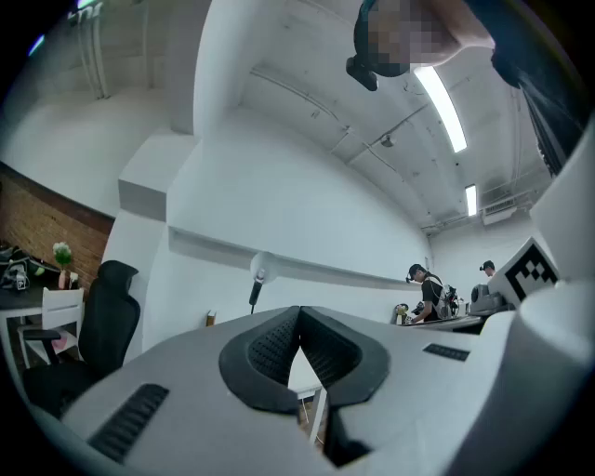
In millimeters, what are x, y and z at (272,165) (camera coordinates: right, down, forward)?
(-245, -696, 1257)

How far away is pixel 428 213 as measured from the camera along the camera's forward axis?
2.587m

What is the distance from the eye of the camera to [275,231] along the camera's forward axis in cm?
110.0

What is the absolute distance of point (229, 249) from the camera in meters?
1.037

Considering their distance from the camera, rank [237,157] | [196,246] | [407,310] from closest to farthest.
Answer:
[196,246], [237,157], [407,310]

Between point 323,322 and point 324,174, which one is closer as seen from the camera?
point 323,322

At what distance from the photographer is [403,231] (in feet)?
8.033

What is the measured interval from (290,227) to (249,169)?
24.66 inches

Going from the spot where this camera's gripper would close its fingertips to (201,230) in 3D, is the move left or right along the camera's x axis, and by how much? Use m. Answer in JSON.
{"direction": "left", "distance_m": 0.656}

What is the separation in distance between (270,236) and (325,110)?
5.144 ft

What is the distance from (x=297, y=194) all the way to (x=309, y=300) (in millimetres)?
1012

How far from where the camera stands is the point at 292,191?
1287 millimetres

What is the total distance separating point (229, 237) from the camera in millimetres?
913

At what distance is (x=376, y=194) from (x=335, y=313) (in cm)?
262.2

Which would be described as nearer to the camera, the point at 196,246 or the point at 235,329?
the point at 235,329

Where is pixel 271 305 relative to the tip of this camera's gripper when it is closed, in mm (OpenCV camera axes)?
(-231, 502, 965)

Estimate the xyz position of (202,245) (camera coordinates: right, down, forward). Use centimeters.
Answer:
(-72.7, 6.2, 94.3)

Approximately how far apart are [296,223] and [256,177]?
539mm

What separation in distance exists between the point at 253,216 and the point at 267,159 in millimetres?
635

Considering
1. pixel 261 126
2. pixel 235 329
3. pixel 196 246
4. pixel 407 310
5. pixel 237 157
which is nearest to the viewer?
pixel 235 329

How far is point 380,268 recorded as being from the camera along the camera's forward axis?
1693 millimetres

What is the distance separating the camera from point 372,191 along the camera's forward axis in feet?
6.971

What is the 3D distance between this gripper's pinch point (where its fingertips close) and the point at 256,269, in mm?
591

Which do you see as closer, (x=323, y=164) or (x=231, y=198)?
(x=231, y=198)

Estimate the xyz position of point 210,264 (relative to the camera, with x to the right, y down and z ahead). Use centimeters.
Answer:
(-65.5, 20.0, 94.2)

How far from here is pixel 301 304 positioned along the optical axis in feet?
3.945

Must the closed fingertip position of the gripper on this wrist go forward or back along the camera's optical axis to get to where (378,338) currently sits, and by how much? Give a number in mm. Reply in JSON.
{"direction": "back", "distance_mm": 53}
